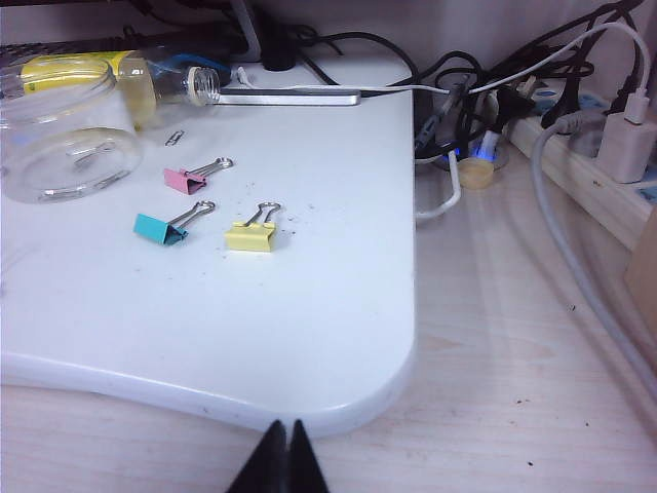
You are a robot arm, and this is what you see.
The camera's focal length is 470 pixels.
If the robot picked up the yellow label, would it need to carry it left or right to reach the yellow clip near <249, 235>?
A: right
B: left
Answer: A
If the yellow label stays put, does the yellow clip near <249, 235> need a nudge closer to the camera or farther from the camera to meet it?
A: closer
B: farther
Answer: B
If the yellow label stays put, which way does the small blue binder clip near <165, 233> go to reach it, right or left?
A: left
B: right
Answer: A
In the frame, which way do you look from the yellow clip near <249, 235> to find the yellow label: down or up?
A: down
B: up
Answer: B
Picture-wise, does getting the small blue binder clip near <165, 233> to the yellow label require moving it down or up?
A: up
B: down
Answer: A
